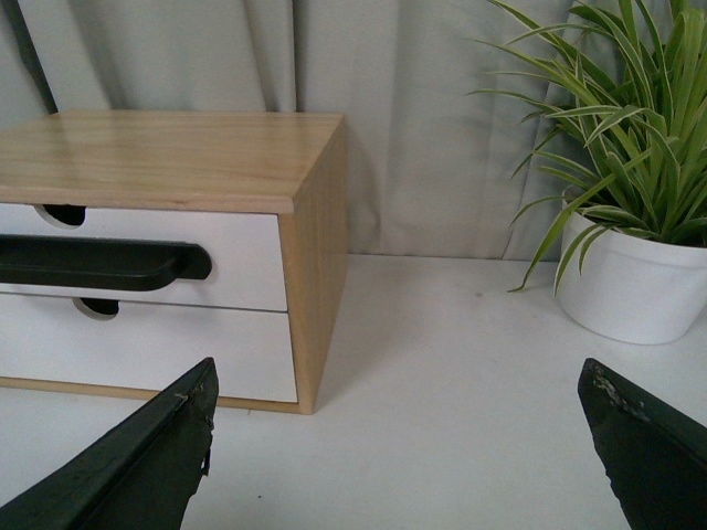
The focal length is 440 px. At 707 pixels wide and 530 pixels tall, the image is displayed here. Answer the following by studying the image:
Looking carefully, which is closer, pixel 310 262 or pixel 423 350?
pixel 310 262

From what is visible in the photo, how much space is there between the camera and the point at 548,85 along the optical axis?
1.564ft

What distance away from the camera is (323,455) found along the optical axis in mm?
358

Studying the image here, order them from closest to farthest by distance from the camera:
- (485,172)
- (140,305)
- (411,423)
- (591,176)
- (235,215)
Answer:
(235,215) < (140,305) < (411,423) < (591,176) < (485,172)

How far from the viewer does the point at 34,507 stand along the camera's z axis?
61 mm

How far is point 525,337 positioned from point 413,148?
0.256 m

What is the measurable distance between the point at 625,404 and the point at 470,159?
49.3cm

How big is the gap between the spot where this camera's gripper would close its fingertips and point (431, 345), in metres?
0.387

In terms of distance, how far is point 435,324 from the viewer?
1.653ft

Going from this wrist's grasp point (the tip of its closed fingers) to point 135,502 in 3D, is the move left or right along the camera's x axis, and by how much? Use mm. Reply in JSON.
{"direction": "left", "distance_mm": 44}

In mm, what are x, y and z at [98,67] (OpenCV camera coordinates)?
(-298, -237, 510)

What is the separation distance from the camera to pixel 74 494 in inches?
2.49

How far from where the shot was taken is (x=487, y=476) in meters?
0.342

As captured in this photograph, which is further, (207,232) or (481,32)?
(481,32)

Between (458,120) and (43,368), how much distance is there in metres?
0.502

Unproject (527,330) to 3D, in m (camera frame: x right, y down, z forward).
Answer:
(0.195, 0.068, 0.492)

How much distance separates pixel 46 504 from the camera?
62 mm

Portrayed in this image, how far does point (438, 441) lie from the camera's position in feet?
1.216

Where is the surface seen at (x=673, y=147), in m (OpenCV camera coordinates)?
(0.284, -0.109, 0.388)

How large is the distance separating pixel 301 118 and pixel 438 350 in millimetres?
294

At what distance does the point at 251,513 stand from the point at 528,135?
48.2 centimetres

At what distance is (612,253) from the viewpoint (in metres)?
0.427

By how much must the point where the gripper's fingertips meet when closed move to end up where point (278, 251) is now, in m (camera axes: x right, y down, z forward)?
(-0.059, -0.035, 0.200)

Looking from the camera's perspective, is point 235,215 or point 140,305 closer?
point 235,215

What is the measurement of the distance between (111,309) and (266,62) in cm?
30.8

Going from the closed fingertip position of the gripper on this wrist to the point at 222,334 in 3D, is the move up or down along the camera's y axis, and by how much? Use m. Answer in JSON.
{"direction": "down", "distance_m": 0.028}

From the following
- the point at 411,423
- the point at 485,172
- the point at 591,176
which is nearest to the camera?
the point at 411,423
